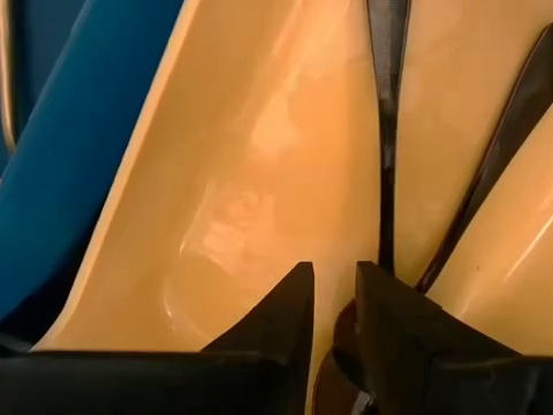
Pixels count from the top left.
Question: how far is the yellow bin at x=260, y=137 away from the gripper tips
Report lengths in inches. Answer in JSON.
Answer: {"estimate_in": 2.1}

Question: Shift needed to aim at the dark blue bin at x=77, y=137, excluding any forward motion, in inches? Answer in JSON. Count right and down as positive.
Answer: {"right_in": -2.5, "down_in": -1.6}

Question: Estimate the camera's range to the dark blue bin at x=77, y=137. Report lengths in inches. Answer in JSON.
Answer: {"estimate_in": 3.5}

